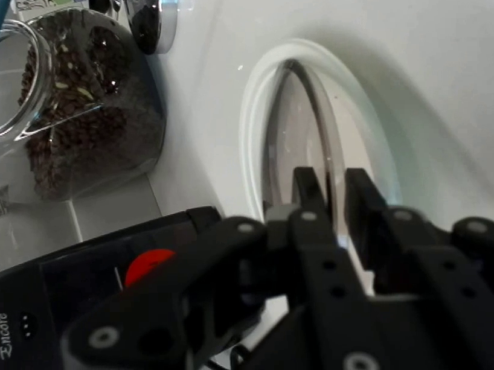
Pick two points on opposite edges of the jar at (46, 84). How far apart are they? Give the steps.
Real size ≈ 19.9 cm
Edges: (27, 22), (80, 194)
Apparent size = √((80 − 27)² + (194 − 22)²) = 180 px
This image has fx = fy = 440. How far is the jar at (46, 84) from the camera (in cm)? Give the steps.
Distance from the camera = focal length × real size / apparent size = 440 × 19.9 / 180 = 48.6 cm
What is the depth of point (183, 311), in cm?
9.4
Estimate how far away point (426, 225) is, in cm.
12.5
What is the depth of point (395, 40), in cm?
18.5
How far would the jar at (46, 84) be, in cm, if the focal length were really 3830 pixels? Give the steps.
Distance from the camera = focal length × real size / apparent size = 3830 × 19.9 / 180 = 423.4 cm
